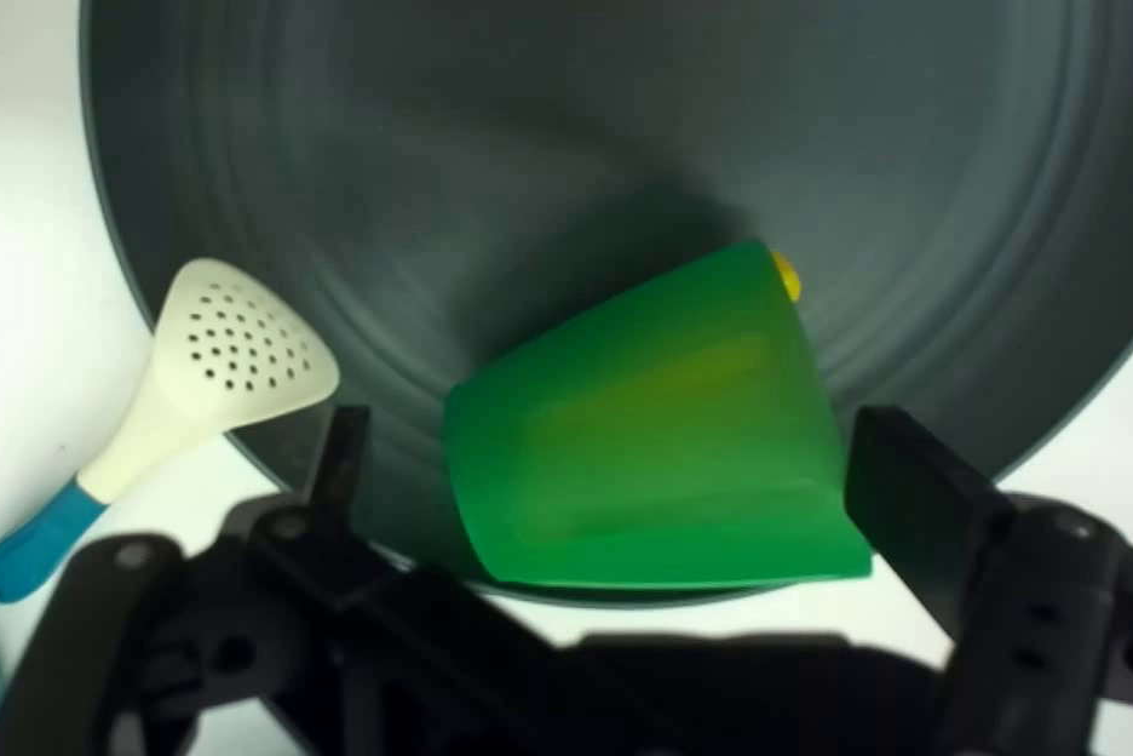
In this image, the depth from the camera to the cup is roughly 18.7 centimetres.
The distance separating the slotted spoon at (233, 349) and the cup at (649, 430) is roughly 9.0 centimetres.
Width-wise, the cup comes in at 8.4 centimetres.
